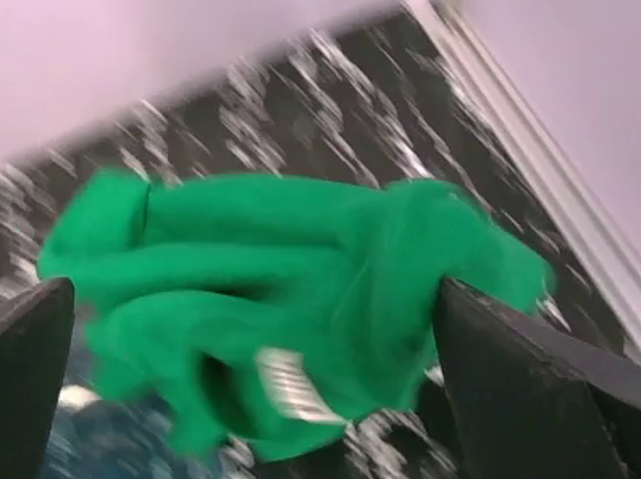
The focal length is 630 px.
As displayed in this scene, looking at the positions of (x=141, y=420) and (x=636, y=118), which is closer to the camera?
(x=636, y=118)

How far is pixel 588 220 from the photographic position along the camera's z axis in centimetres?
67.2

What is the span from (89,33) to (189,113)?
163 millimetres

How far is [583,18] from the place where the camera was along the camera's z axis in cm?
58.0

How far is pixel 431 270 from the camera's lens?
0.491ft

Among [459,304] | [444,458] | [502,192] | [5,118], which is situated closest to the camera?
[459,304]

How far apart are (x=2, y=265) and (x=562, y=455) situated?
784mm

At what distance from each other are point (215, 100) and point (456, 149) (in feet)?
1.014

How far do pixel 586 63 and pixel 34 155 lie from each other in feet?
2.188

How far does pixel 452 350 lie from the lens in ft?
0.461

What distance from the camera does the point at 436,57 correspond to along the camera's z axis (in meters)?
0.785

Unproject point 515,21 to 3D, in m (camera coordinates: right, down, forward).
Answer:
(0.211, -0.237, 0.697)

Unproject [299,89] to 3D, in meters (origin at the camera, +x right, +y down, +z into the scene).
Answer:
(-0.027, -0.190, 0.796)

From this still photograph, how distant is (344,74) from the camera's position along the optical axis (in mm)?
795

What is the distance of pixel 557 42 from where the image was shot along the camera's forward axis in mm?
637

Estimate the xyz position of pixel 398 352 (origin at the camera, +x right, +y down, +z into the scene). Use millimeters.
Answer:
(18, 26, 151)

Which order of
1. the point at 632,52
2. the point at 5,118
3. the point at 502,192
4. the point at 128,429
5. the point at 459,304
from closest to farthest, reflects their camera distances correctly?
the point at 459,304 < the point at 632,52 < the point at 128,429 < the point at 502,192 < the point at 5,118

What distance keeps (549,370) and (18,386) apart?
3.56 inches

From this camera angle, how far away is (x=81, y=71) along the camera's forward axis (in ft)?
2.427

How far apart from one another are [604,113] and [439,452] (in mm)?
350

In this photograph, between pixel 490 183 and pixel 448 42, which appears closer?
pixel 490 183

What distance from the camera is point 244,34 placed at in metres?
0.795
